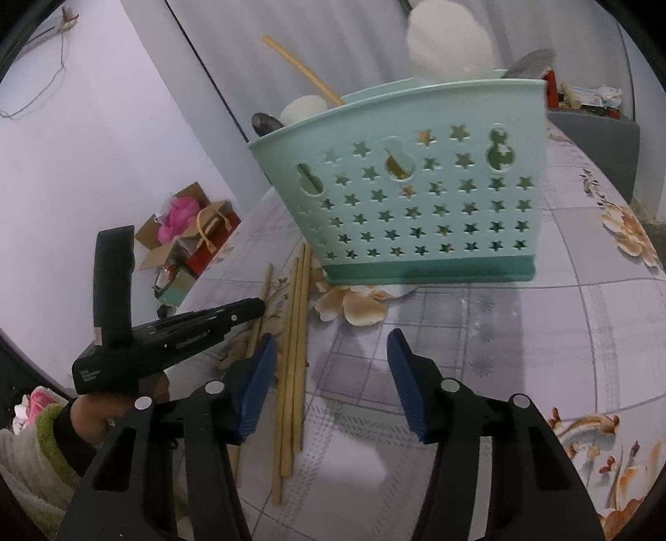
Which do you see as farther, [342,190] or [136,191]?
[136,191]

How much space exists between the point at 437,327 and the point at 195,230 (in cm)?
112.6

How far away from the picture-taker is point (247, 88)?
95.2 cm

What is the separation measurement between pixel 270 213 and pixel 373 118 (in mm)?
317

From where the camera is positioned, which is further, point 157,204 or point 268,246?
point 157,204

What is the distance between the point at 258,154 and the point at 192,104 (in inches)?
45.83

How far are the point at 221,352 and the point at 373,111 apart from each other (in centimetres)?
24.1

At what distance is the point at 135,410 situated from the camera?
5.7 cm

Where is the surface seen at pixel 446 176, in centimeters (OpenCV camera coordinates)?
(6.6, -5.6, 12.7)

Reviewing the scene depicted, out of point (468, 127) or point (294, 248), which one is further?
point (294, 248)

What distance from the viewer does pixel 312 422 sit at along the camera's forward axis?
0.501ft

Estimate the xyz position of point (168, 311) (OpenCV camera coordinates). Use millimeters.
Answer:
(-928, 208, 1255)

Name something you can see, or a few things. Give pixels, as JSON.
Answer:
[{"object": "chopstick", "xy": [304, 71]}, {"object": "white ladle", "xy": [450, 42]}]

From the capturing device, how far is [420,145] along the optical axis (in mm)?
119

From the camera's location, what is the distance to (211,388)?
0.247 ft

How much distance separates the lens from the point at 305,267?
0.882 ft

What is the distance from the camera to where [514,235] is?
13.7cm

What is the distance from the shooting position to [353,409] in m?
0.150
